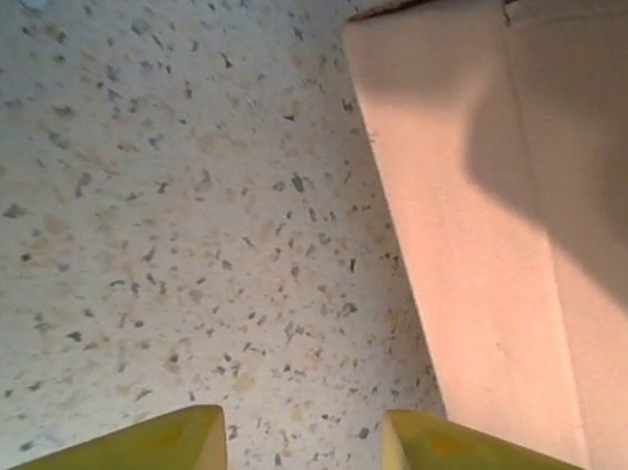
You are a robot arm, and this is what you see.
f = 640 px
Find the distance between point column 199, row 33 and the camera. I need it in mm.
I'd say 135 millimetres.
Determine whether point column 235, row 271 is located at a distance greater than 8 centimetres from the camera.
yes
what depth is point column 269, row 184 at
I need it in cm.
About 15.1 centimetres.
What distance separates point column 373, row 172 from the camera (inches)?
About 6.9 inches.
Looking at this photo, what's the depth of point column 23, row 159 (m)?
Somewhere near 0.113 metres.
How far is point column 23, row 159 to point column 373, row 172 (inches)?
Close to 3.7 inches.
